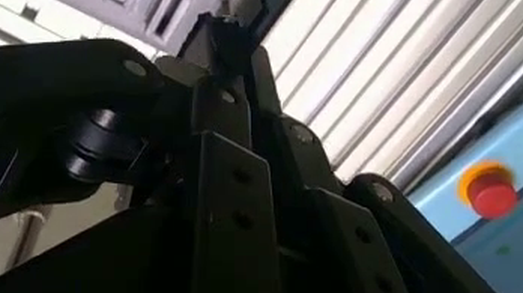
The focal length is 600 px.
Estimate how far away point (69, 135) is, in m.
0.105
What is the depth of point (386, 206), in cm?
11.1
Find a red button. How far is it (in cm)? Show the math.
Location: (492, 196)
Edge pixels: (470, 205), (513, 186)
Size in pixels = sqrt((513 - 470)^2 + (205 - 186)^2) = 47 px
True size: about 2.9 cm
Depth = focal length * true size / size in pixels = 600 * 2.9 / 47 = 37.0 cm
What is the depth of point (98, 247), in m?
0.076
